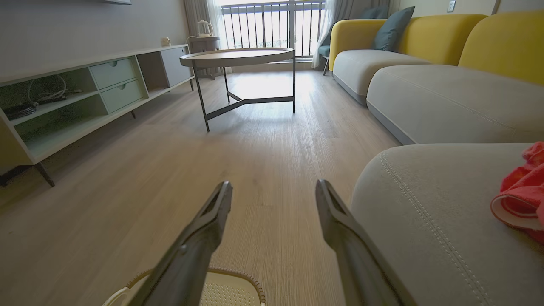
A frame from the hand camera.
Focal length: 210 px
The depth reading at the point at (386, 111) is 47 in.
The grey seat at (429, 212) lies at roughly 12 in from the camera.
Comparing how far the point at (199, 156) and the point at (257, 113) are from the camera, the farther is the point at (257, 113).
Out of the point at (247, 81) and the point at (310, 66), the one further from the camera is the point at (310, 66).
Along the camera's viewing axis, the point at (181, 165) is 43 in out.
